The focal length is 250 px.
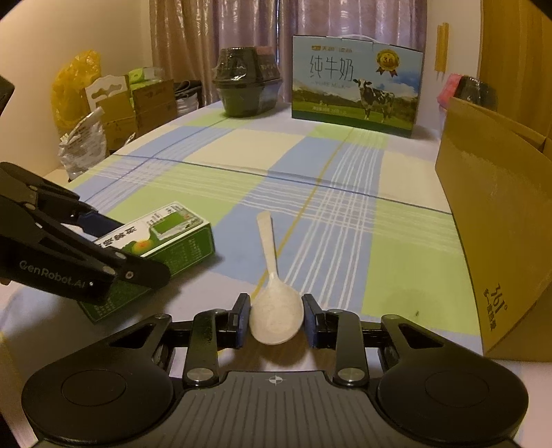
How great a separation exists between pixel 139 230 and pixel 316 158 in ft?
0.902

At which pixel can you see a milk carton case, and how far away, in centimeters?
[355, 86], 44.5 centimeters

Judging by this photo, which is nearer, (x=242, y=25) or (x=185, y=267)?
(x=185, y=267)

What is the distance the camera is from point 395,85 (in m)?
0.411

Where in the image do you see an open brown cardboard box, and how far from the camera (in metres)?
(490, 221), 0.158 metres

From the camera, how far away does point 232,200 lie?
28.2 cm

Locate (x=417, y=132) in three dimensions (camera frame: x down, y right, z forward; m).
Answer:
(-0.253, 0.341, 0.513)

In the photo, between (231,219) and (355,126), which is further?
(355,126)

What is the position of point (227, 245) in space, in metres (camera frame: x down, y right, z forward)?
(0.006, -0.041, 0.224)

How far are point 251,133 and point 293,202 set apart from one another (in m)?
0.246

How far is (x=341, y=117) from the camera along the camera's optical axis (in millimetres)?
501

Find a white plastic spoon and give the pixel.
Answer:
(273, 248)

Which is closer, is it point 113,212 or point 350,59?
point 113,212

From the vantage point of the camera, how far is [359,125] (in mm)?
495

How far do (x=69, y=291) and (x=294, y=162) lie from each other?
1.065 ft

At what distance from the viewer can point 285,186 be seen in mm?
304

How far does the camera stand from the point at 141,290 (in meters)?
0.168

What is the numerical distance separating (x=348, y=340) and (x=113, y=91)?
5.527ft

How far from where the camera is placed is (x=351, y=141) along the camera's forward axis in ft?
1.412

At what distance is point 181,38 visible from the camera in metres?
1.306
